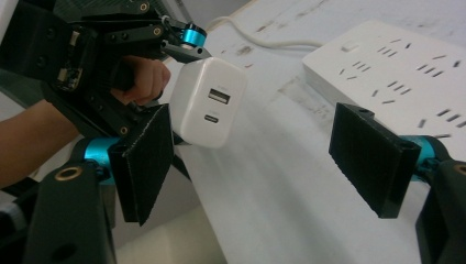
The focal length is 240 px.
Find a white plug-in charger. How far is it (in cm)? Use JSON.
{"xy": [209, 88], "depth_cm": 12.5}
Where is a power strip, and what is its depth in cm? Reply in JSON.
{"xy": [387, 69], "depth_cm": 19.4}
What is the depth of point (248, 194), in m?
0.209
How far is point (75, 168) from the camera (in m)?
0.068
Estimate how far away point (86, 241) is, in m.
0.047
